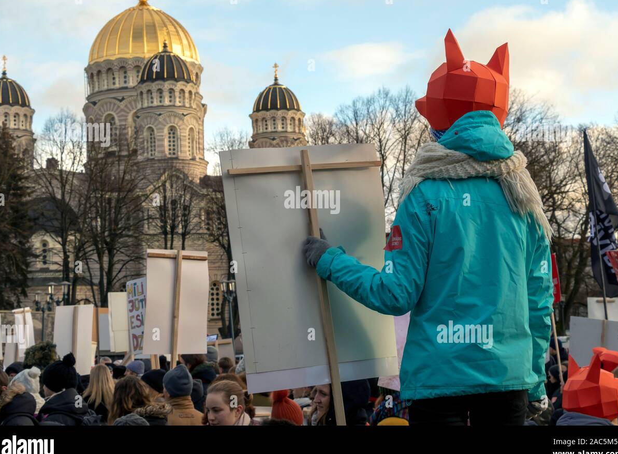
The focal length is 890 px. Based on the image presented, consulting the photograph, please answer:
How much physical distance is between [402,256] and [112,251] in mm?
41737

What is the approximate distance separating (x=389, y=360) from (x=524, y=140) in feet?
118

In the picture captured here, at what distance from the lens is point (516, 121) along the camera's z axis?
38.7 m

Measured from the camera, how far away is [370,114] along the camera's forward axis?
43286 millimetres

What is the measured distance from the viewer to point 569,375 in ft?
14.3

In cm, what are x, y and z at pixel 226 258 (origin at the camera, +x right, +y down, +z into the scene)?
(-528, 204, 5693)

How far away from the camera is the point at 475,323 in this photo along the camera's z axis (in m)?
2.97

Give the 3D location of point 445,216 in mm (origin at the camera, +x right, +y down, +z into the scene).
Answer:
(470, -36, 3051)

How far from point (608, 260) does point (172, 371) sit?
8266 millimetres

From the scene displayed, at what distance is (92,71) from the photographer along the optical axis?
259 ft

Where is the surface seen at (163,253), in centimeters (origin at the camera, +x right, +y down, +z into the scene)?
(-146, 27, 889)

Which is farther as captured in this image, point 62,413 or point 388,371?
point 62,413

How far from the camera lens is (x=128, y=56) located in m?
77.6

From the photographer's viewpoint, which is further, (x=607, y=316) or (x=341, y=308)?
(x=607, y=316)

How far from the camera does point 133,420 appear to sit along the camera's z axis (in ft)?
15.7

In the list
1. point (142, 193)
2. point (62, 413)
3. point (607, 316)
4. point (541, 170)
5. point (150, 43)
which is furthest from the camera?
point (150, 43)

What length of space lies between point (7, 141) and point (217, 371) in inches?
1467

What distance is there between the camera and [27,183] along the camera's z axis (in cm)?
4604

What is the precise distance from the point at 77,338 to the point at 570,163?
31.5m

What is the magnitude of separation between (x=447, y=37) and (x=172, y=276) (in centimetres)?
595

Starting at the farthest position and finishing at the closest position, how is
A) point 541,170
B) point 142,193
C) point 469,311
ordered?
point 142,193 → point 541,170 → point 469,311

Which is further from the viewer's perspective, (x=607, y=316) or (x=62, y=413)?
(x=607, y=316)

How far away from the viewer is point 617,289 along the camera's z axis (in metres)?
12.8
